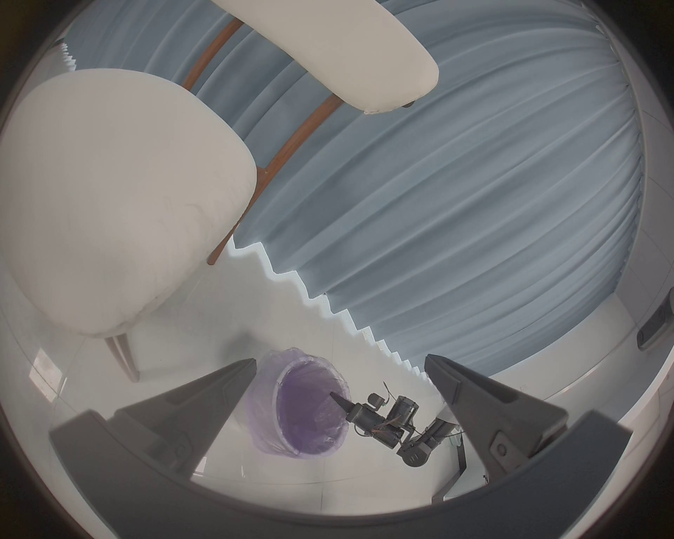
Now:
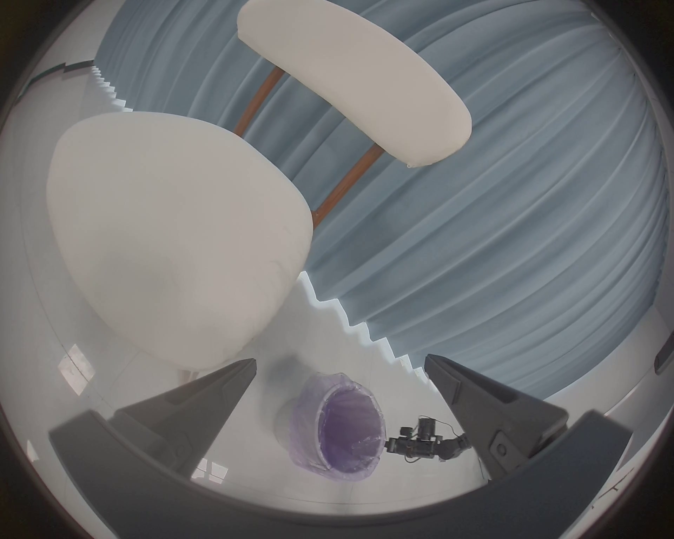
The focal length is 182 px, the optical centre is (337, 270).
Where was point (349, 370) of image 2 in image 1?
[309, 345]
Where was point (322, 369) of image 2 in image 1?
[280, 344]
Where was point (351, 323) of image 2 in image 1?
[310, 296]
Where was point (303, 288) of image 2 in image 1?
[258, 261]
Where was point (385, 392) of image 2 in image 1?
[348, 365]
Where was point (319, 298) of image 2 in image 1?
[276, 270]
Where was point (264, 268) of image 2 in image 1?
[179, 212]
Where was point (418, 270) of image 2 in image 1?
[378, 240]
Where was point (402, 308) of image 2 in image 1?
[362, 280]
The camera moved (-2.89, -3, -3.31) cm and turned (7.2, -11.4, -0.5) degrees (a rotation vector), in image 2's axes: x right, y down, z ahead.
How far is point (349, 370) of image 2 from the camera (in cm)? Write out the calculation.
Match in image 1: (309, 345)
Lens distortion: too large to triangulate
Estimated depth ≈ 72.1 cm
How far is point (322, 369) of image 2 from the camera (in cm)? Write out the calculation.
Match in image 1: (280, 344)
Lens distortion: too large to triangulate
Estimated depth ≈ 64.0 cm
